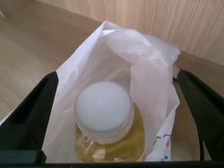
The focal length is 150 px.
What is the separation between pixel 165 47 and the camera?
0.17 meters

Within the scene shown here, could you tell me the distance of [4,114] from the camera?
0.968 feet

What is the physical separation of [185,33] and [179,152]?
9.51 inches

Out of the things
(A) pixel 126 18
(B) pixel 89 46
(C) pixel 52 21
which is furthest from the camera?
(C) pixel 52 21

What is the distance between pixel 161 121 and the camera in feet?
0.67

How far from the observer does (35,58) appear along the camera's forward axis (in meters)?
0.40

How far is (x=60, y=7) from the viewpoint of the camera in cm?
53.7

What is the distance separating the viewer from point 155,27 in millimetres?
368

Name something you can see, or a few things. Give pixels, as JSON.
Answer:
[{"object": "yellow drink bottle", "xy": [103, 116]}]

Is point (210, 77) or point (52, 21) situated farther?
point (52, 21)

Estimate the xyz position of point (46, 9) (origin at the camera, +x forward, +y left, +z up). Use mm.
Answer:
(561, 248, 282)

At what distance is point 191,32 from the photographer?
326 mm

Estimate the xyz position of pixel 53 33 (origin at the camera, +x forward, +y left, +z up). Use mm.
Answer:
(459, 180, 156)

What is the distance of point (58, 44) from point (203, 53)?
14.33 inches

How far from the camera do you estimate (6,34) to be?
0.48m

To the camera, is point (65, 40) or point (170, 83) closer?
point (170, 83)

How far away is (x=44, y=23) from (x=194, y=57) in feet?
1.50

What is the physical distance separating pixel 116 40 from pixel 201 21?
0.713 ft
